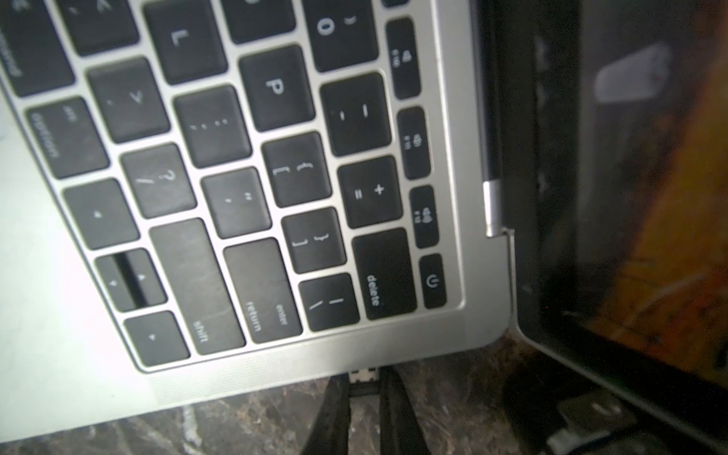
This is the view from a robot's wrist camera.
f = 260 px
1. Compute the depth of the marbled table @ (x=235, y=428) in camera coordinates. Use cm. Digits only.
9.9
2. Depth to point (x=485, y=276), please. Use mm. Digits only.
80
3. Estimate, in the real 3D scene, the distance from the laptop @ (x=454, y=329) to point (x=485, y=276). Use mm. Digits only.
19
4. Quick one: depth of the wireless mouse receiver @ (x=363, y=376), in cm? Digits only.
8.9
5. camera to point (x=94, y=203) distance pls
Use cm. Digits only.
6.9
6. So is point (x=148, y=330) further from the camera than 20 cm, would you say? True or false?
false
